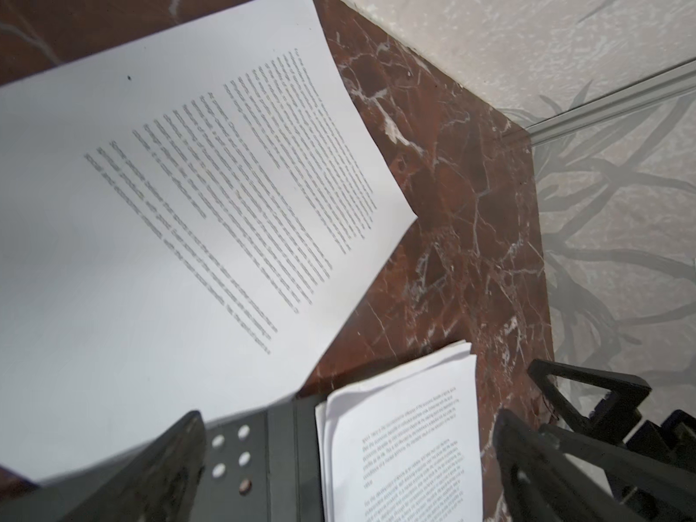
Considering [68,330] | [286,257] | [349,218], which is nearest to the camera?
[68,330]

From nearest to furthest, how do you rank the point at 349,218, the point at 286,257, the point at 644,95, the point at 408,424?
the point at 286,257
the point at 349,218
the point at 408,424
the point at 644,95

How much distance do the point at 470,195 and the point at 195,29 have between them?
346 millimetres

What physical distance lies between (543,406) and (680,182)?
16.27 inches

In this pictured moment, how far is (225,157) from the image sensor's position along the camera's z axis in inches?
7.45

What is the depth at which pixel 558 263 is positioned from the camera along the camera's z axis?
60.4 cm

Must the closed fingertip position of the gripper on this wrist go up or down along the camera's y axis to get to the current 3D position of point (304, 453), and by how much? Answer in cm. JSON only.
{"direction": "down", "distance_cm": 7.5}

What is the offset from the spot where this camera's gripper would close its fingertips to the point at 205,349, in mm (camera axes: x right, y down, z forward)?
(-83, -2, 77)

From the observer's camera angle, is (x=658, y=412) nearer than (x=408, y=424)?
No

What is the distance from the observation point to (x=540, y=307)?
543 millimetres

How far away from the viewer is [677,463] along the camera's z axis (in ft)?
0.579

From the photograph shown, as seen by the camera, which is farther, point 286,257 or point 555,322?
point 555,322

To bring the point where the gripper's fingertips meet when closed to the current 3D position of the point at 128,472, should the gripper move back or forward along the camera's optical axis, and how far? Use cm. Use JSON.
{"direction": "back", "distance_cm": 2.6}

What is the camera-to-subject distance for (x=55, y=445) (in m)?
0.130

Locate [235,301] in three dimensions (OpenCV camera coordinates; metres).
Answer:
(-0.071, 0.024, 0.185)

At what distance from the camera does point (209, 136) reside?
7.23 inches

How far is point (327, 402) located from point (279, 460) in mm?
45

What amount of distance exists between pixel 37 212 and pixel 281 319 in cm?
13.2

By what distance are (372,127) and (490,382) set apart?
1.108 ft

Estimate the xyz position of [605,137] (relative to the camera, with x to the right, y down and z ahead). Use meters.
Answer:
(0.483, -0.216, 0.545)

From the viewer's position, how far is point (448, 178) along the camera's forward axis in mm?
369

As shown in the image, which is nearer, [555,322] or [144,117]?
[144,117]

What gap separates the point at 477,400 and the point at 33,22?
0.470 meters

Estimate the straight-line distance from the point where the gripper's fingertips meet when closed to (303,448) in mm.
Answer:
135

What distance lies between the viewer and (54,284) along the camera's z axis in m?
0.134

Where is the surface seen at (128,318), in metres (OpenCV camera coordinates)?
(-0.112, 0.027, 0.150)

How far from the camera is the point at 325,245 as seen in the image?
234mm
